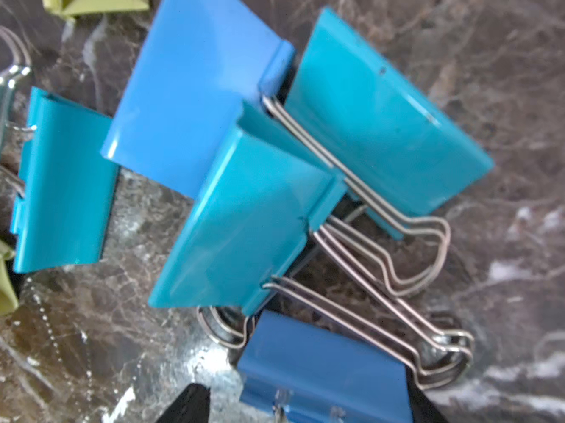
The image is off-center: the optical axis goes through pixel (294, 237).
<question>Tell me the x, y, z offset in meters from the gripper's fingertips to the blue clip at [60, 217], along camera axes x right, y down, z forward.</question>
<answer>(-0.076, -0.057, -0.004)</answer>
